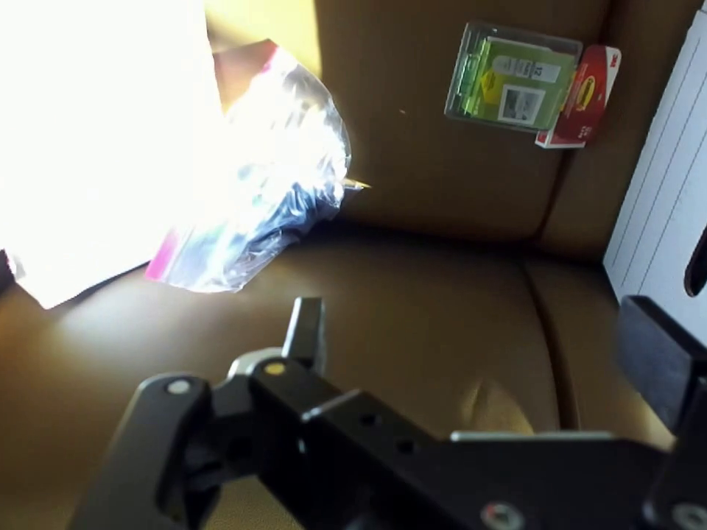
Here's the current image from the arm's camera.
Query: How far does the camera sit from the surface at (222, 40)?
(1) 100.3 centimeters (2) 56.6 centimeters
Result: (2) 56.6 centimeters
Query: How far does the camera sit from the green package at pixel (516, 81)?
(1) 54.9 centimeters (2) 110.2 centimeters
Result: (1) 54.9 centimeters
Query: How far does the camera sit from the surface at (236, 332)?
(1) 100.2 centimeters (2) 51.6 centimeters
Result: (2) 51.6 centimeters
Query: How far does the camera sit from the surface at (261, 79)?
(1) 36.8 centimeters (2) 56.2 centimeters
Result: (2) 56.2 centimeters
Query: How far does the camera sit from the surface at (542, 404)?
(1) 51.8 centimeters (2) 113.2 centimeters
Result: (1) 51.8 centimeters
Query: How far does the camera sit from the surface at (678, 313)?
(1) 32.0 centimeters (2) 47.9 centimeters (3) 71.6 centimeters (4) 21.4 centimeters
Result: (2) 47.9 centimeters
